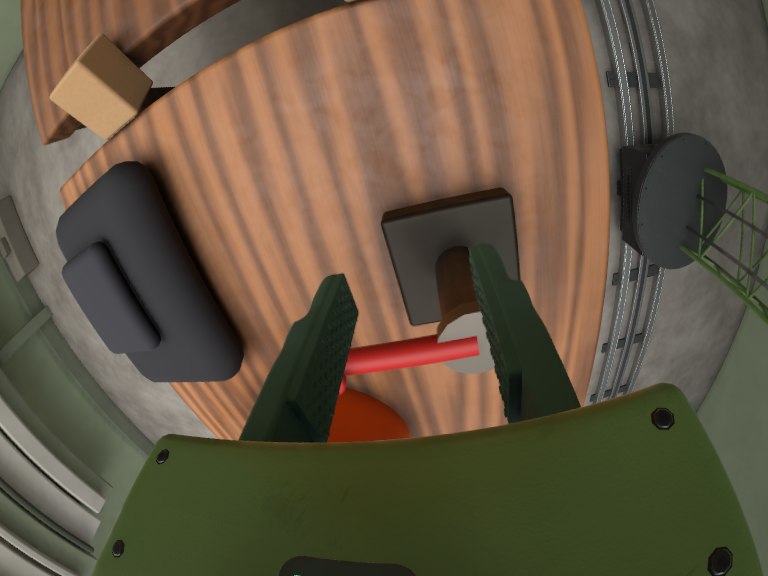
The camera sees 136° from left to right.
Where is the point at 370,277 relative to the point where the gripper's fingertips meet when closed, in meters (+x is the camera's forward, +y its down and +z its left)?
(0.283, -0.007, 0.030)

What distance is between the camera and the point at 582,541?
0.025m

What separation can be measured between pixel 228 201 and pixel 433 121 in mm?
277

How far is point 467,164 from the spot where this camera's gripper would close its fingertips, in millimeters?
252

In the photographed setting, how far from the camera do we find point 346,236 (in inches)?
15.78

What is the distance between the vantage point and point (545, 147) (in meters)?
0.320

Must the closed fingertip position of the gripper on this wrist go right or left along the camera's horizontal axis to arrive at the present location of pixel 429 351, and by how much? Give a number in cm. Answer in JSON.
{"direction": "right", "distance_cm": 2.4}

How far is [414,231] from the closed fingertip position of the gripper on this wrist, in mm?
211

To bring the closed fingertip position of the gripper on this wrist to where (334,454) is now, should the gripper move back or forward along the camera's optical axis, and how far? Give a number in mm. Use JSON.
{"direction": "back", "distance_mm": 98}

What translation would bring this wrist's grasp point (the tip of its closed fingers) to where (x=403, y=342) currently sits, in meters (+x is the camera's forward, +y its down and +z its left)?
(0.118, 0.052, -0.004)

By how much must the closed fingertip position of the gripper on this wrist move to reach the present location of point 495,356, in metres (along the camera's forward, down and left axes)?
(-0.060, 0.027, -0.019)

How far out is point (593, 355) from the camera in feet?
1.563

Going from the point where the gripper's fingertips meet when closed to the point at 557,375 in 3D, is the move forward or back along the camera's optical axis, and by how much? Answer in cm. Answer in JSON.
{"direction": "back", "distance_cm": 8.4}

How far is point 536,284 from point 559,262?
0.148 feet

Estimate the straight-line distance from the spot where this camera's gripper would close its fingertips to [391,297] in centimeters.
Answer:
29.8

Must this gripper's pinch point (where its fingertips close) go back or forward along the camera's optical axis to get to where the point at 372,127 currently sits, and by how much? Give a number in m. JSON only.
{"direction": "forward", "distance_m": 0.183}

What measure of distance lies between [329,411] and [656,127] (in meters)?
1.440

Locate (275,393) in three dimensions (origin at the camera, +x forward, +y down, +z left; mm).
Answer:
(81, 29, 29)

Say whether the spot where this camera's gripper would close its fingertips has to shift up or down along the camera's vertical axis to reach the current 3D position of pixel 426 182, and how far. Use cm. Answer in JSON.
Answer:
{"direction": "up", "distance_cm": 11.4}

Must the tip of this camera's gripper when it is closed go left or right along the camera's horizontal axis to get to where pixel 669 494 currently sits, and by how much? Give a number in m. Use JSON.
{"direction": "right", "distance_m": 0.024}
